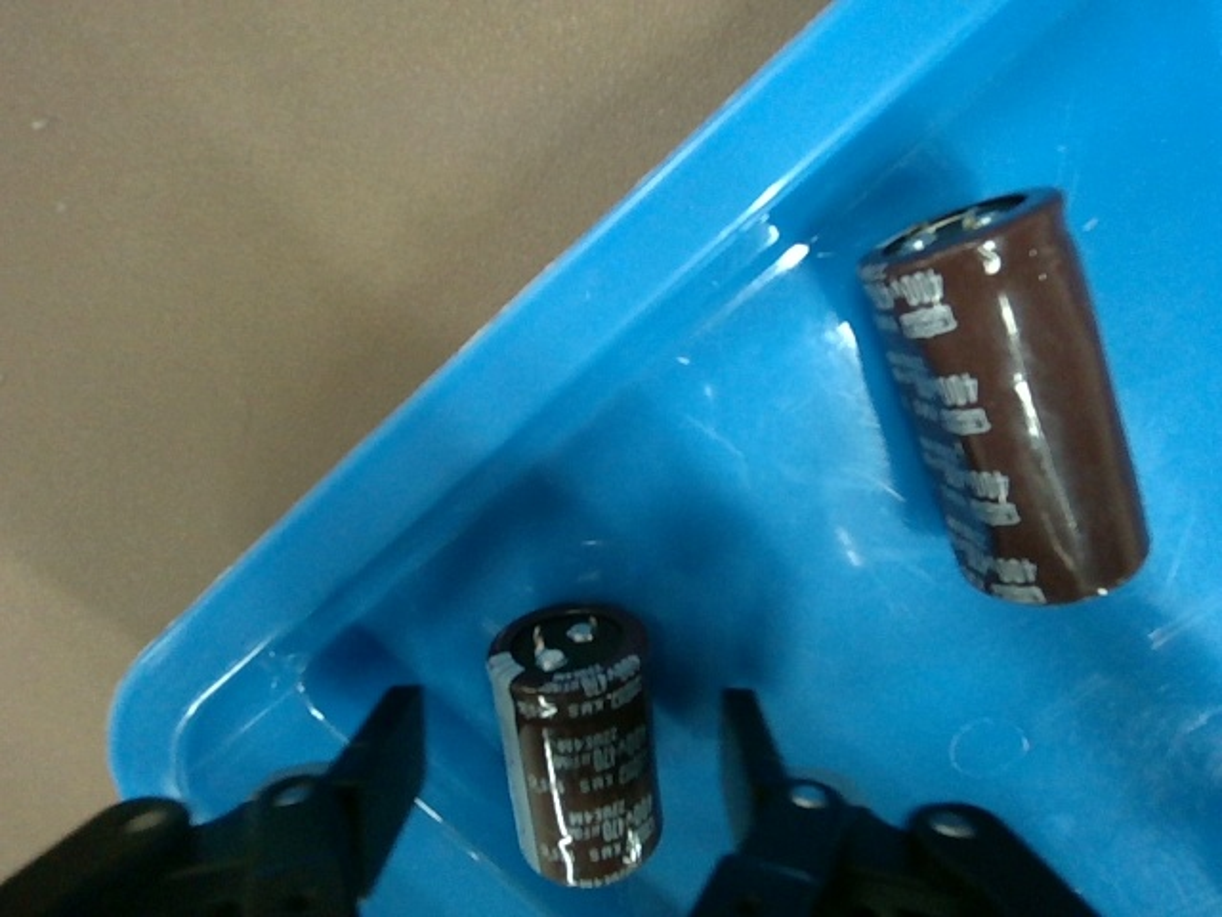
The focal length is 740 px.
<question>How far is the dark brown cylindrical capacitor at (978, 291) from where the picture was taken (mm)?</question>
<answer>around 103 mm</answer>
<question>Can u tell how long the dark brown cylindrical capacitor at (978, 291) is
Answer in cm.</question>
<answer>around 6.5 cm</answer>
